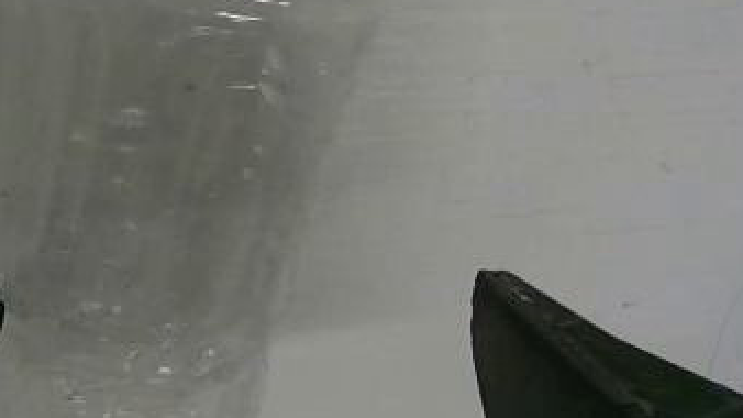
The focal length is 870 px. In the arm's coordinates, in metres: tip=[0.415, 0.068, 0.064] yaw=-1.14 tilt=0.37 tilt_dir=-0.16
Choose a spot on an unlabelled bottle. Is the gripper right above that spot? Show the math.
Unlabelled bottle: at (168, 183)
Spot straight below the gripper: (189, 135)
Gap right in the image ≈ -0.006 m
Gap up in the image ≈ -0.013 m
Image right, in the arm's axes = (cos(yaw), sin(yaw)) = (cos(-1.14), sin(-1.14)) = (0.418, -0.909)
Image up, in the arm's axes = (-sin(yaw), cos(yaw)) = (0.909, 0.418)
Move = gap right · image right + gap up · image up = -0.006 · (0.418, -0.909) + (-0.013) · (0.909, 0.418) = (-0.014, 0.000) m
Target = tip + move = (0.415, 0.068) + (-0.014, 0.000) = (0.401, 0.068) m
Length of the move = √((-0.014)² + 0.000²) = 0.014 m
Lined up (within 0.02 m)? 0.014 < 0.02, so yes
